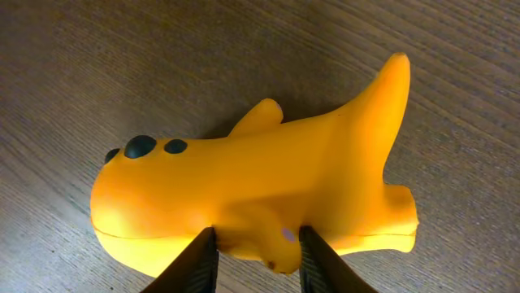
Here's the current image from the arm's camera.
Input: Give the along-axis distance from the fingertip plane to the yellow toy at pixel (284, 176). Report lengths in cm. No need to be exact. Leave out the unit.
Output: 2
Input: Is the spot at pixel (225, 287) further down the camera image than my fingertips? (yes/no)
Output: Yes.
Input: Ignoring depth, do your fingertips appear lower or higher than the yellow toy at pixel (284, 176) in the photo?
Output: Lower.
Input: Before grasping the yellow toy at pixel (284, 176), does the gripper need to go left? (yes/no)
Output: No.
